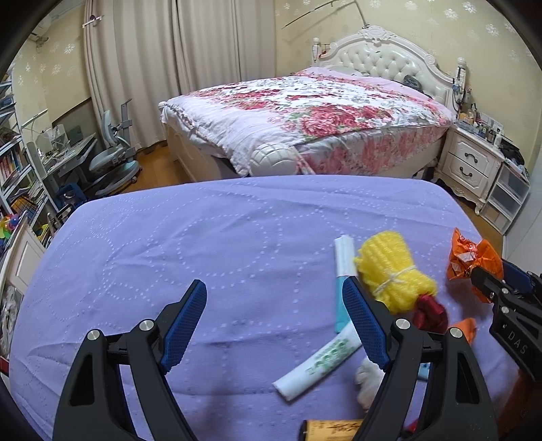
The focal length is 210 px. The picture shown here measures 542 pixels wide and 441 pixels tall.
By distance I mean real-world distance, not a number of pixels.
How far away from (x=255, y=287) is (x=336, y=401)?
0.12 m

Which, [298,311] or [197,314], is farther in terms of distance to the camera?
[298,311]

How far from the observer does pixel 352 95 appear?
871 millimetres

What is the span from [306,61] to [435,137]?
7.305ft

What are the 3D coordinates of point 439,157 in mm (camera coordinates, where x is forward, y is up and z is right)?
(1215, 571, 1339)

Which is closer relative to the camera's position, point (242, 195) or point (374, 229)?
point (374, 229)

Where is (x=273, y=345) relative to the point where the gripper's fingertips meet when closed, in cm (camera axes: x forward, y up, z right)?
(0.9, -5.4, 0.0)

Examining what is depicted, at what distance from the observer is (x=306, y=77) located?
1654 millimetres

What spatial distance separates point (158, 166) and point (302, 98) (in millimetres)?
1718

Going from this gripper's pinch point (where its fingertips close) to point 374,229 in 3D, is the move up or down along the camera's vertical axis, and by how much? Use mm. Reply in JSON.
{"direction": "up", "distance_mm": 34}

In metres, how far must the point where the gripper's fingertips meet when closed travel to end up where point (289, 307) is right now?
0.05

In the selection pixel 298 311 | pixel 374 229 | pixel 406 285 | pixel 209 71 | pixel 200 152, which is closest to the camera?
pixel 406 285

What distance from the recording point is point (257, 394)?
11.2 centimetres

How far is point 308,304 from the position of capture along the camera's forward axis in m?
0.16

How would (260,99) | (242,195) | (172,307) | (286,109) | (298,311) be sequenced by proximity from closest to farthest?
(172,307)
(298,311)
(242,195)
(286,109)
(260,99)

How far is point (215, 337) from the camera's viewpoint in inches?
5.69

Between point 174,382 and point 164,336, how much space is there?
0.319 feet

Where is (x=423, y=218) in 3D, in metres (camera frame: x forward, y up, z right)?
(0.222, 0.012, 0.197)

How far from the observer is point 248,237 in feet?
0.72

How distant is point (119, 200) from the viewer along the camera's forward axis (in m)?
0.30

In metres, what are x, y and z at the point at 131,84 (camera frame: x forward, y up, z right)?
(1.486, 1.607, -1.597)

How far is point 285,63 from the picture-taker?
2382mm

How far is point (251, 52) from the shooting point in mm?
2021

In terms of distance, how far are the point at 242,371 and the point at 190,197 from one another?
9.24 inches

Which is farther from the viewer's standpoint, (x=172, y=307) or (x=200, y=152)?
(x=200, y=152)

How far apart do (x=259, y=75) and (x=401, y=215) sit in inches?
117.96

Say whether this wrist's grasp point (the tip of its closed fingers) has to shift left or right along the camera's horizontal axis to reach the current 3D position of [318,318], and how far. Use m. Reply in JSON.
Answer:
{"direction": "right", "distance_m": 0.036}
